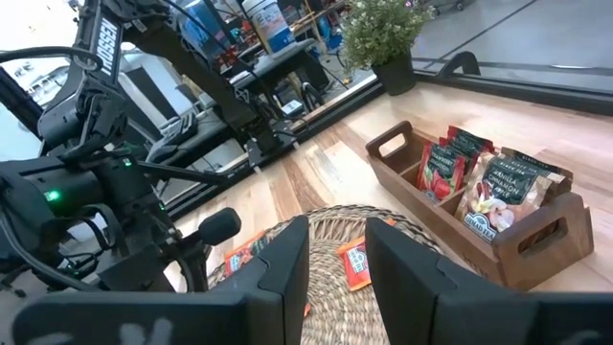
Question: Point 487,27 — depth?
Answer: 3162 mm

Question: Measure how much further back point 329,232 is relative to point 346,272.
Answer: 71 mm

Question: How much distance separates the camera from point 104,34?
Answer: 388 mm

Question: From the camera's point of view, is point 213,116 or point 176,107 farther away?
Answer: point 176,107

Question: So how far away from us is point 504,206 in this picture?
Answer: 238 mm

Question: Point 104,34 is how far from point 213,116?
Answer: 876 mm

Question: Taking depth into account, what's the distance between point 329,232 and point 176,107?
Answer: 3897 mm

